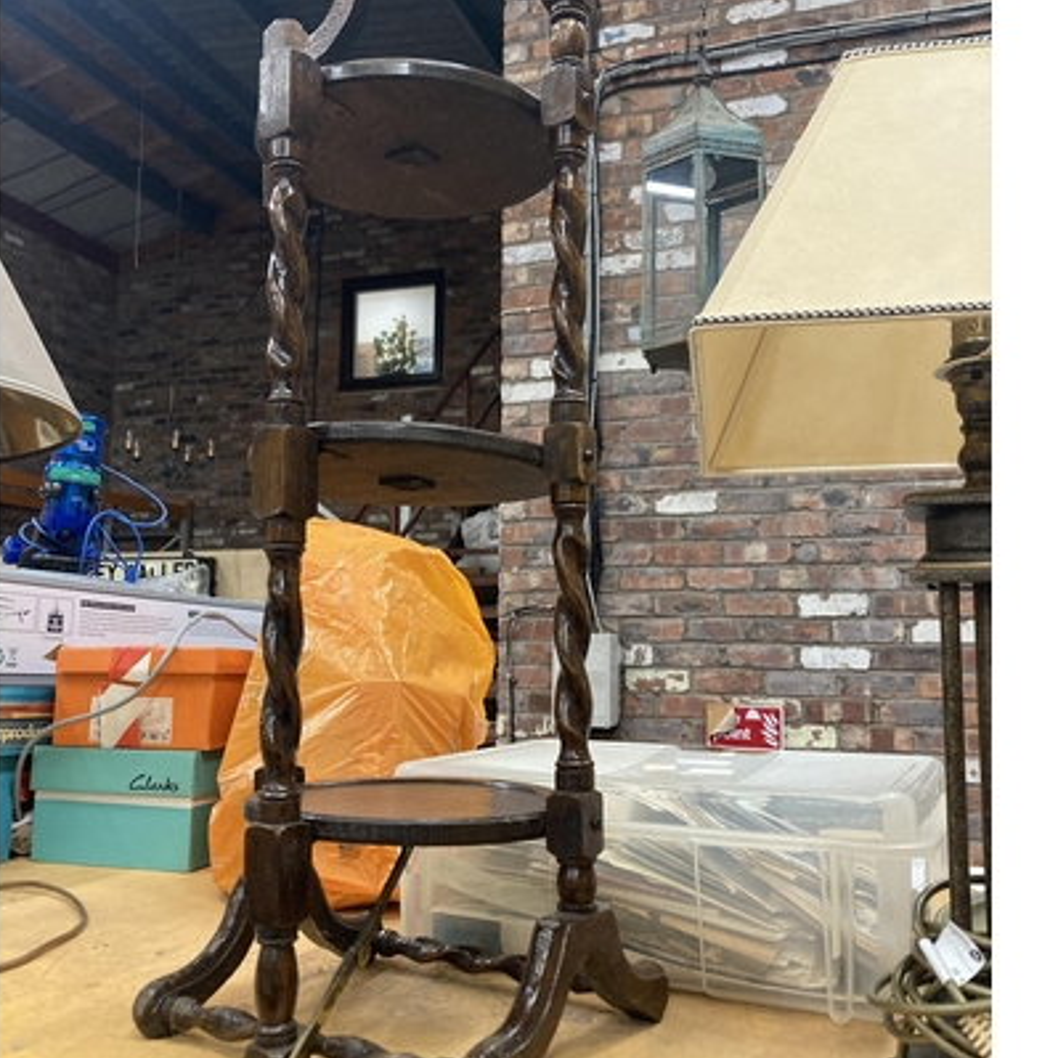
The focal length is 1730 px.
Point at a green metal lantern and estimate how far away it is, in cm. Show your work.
Location: (693, 216)
Edge pixels: (661, 367), (711, 75)
Apparent span = √((711 - 661)² + (367 - 75)²) = 296 px
Actual span ≈ 40.6 cm
Depth = focal length × actual span / apparent span = 1730 × 40.6 / 296 = 237.3 cm
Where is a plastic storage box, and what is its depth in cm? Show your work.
Location: (717, 868)
Edge pixels: (414, 857), (945, 873)
Apparent span = √((945 - 414)² + (873 - 857)²) = 531 px
Actual span ≈ 39.8 cm
Depth = focal length × actual span / apparent span = 1730 × 39.8 / 531 = 129.7 cm
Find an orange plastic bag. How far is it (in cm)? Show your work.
Location: (364, 688)
Edge pixels: (232, 889), (428, 547)
Apparent span = √((428 - 232)² + (889 - 547)²) = 394 px
Actual span ≈ 38.0 cm
Depth = focal length × actual span / apparent span = 1730 × 38.0 / 394 = 166.9 cm
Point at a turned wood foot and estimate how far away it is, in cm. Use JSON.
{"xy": [547, 1006], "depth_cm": 112.3}
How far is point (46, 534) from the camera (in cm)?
251.8
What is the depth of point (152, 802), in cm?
174.6
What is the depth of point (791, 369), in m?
1.277
